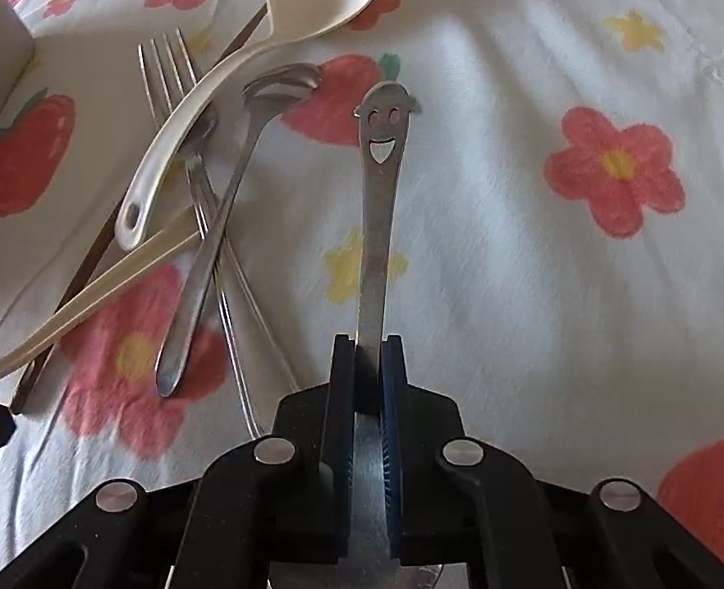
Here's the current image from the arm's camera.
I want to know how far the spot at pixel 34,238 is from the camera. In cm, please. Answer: I'd say 18.2 cm.
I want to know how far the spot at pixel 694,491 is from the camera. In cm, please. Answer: I'd say 12.0 cm.
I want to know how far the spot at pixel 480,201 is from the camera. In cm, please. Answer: I'd say 16.3 cm.
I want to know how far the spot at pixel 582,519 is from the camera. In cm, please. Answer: I'd say 7.3 cm.
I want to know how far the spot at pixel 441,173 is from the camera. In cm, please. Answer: I'd say 16.9 cm.
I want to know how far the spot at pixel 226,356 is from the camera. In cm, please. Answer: I'd say 15.4 cm.
